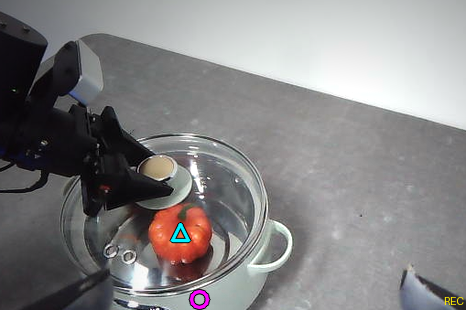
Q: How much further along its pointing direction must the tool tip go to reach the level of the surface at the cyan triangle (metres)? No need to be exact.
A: approximately 0.35 m
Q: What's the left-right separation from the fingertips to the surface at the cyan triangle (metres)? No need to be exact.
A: left by 0.10 m
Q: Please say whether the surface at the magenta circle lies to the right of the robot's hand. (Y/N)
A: N
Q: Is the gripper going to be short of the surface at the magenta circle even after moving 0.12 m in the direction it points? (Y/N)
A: Y
